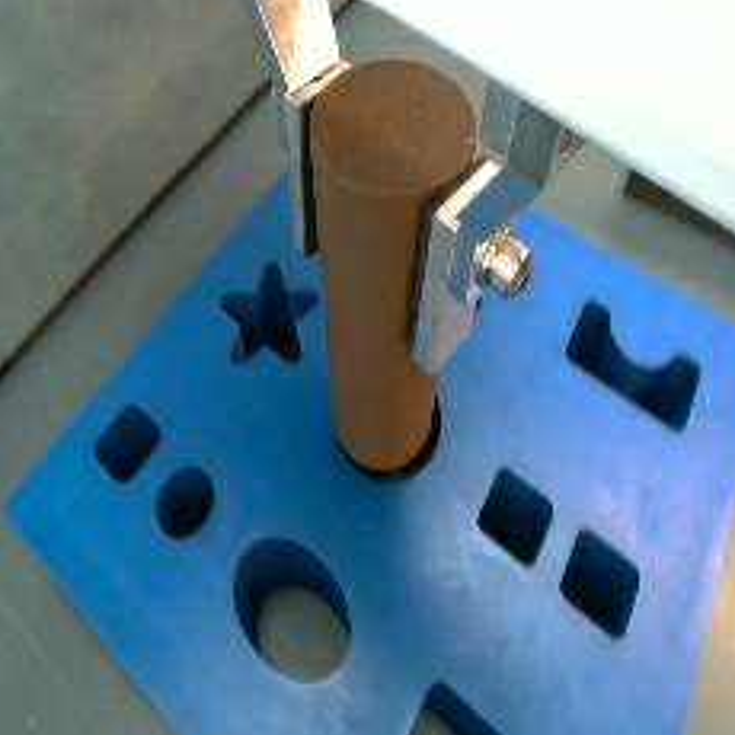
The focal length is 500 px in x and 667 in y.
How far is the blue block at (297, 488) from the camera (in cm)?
18.9
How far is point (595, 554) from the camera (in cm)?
18.6
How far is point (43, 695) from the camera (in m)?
0.209
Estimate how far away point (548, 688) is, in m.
0.161
